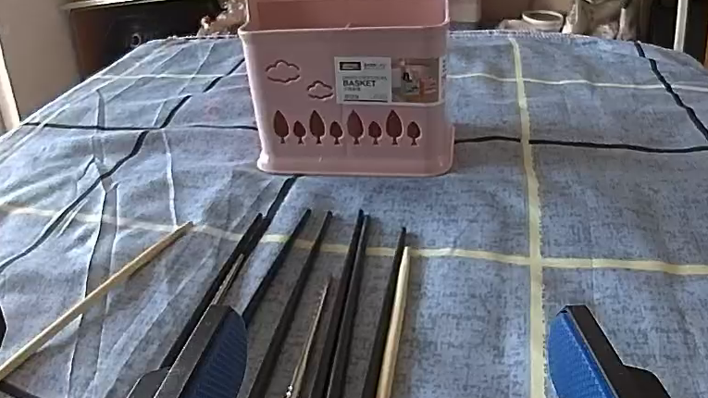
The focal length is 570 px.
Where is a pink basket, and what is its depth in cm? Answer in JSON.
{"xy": [352, 83], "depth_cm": 38.8}
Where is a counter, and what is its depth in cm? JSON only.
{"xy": [657, 292], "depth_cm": 27.6}
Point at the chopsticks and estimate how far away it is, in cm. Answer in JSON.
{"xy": [319, 366], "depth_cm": 25.0}
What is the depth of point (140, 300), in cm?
29.5
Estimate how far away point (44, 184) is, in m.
0.419
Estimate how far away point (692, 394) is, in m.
0.215
